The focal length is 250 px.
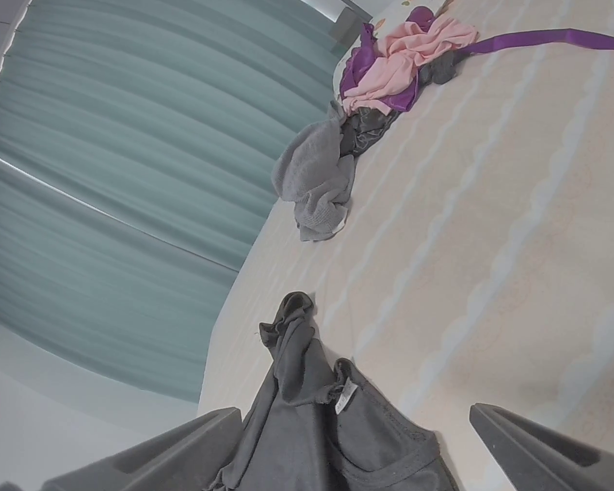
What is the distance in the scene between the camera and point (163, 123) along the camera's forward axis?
4.509 ft

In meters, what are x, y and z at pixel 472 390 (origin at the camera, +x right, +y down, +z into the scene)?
(0.093, 0.081, 0.107)

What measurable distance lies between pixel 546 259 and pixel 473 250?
5.4 cm

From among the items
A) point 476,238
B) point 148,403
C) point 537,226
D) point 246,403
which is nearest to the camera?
point 537,226

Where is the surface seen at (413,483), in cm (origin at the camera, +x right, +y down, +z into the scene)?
(5.8, 13.9, 9.7)

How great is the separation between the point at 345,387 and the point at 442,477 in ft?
0.39

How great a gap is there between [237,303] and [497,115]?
3.303 feet

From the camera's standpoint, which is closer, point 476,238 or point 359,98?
point 476,238

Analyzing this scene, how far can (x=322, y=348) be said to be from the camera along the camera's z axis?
0.27 m

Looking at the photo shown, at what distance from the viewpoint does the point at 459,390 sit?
0.375ft

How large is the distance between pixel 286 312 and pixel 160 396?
8.744 feet

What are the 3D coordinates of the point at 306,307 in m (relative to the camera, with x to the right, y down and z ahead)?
(-0.001, 0.082, 0.332)

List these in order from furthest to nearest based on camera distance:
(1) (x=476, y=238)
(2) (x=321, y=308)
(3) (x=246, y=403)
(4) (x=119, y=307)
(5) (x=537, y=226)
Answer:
1. (4) (x=119, y=307)
2. (3) (x=246, y=403)
3. (2) (x=321, y=308)
4. (1) (x=476, y=238)
5. (5) (x=537, y=226)

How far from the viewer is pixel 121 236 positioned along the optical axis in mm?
1566

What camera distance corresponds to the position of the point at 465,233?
168 mm

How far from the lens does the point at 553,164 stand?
11.9 centimetres

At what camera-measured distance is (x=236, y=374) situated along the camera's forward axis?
22.12 inches

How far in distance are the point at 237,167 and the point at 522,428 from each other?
1.67 meters

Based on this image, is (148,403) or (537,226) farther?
(148,403)

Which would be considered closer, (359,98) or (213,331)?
(359,98)

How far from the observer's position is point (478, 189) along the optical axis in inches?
6.86

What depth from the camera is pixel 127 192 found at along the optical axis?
1.47 m

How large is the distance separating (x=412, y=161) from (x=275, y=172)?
27.0cm
